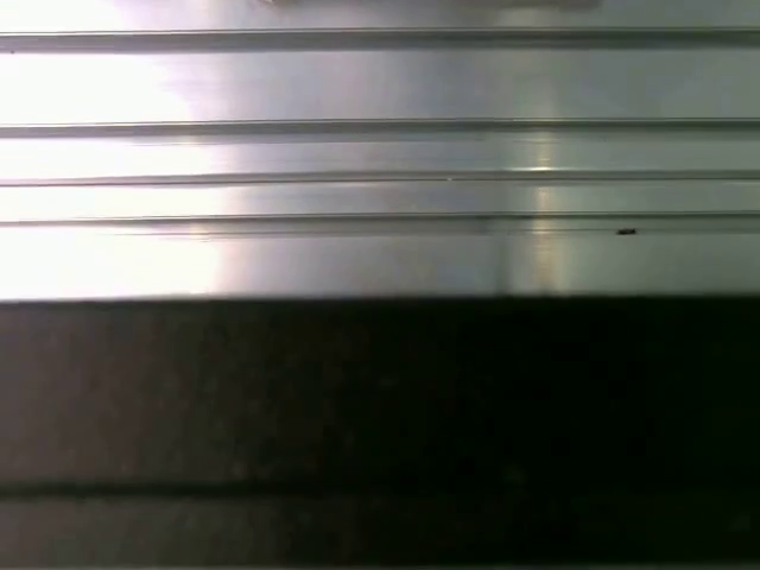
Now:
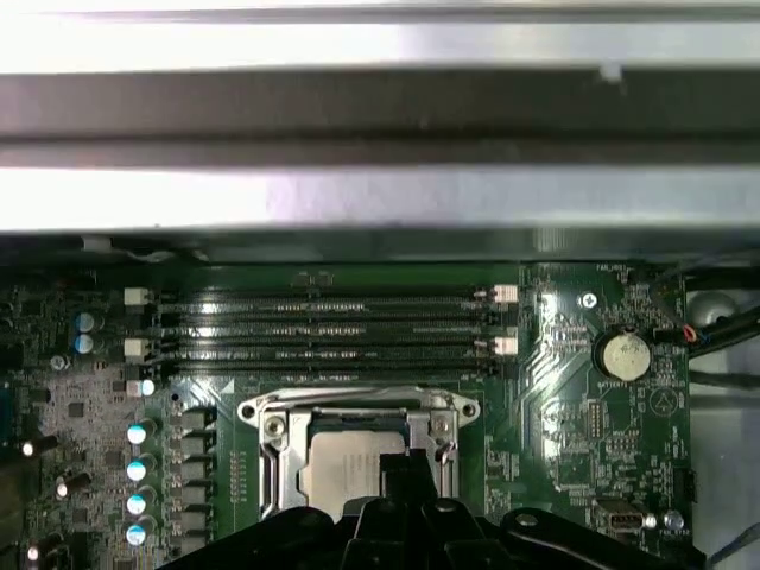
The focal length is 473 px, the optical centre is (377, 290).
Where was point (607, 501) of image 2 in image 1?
out of view
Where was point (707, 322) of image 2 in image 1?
out of view
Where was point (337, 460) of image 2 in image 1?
out of view
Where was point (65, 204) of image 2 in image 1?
out of view
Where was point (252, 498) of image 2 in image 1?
out of view
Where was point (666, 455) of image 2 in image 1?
out of view
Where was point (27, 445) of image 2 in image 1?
out of view
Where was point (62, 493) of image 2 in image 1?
out of view
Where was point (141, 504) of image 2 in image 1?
out of view
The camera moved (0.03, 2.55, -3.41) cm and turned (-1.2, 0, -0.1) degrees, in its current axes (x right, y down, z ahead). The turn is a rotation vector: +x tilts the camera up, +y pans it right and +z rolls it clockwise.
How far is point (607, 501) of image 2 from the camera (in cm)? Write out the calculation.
Same point in image 1: out of view, so can't triangulate
Depth: about 19.9 cm
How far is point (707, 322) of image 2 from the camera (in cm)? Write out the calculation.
Same point in image 1: out of view, so can't triangulate
Depth: about 21.6 cm
